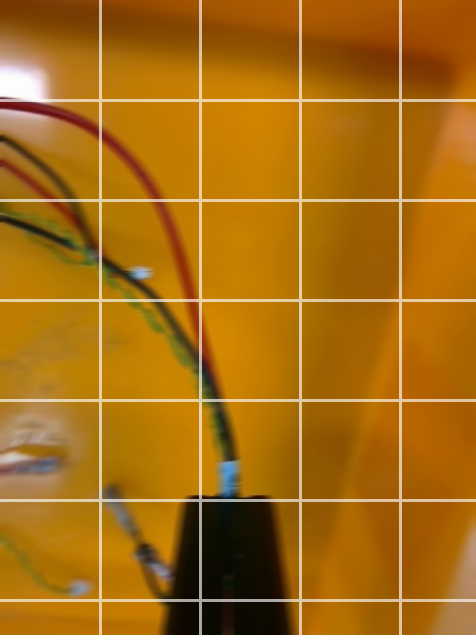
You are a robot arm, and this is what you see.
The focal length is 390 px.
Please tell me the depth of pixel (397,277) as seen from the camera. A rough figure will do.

about 15cm

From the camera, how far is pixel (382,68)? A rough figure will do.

about 13cm

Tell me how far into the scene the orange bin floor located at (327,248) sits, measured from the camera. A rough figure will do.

about 14cm

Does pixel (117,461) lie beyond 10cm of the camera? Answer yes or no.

yes

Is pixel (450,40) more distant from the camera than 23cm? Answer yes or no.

no

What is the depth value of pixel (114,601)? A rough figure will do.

about 20cm

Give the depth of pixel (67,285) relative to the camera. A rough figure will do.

about 15cm

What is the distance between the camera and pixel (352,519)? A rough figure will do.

about 17cm

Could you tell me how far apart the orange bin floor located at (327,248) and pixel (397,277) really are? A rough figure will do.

about 3cm

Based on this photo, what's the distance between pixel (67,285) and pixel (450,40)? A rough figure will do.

about 15cm

